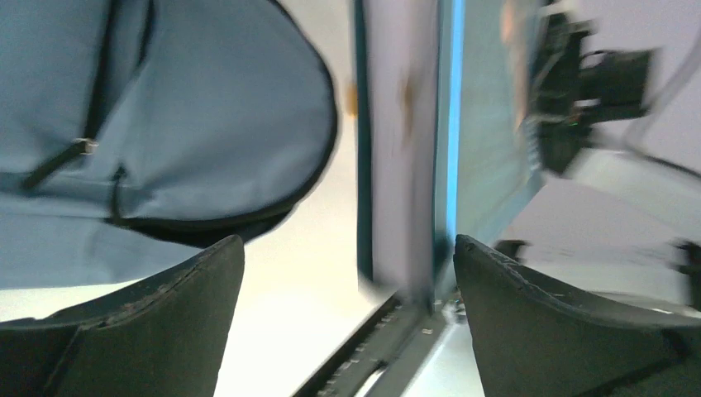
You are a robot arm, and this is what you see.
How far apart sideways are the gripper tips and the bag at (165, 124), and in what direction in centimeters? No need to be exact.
17 cm to the left.
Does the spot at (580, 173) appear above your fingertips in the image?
Yes.
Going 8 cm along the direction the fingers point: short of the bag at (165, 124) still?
Yes.
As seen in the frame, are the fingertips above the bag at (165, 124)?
No.
